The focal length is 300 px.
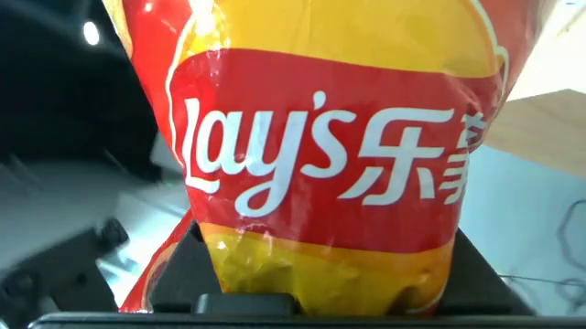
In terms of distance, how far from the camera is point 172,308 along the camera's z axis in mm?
65

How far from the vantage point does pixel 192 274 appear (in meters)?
0.07

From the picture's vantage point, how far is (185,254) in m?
0.08

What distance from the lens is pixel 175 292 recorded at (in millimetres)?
67

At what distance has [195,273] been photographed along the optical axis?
71 millimetres
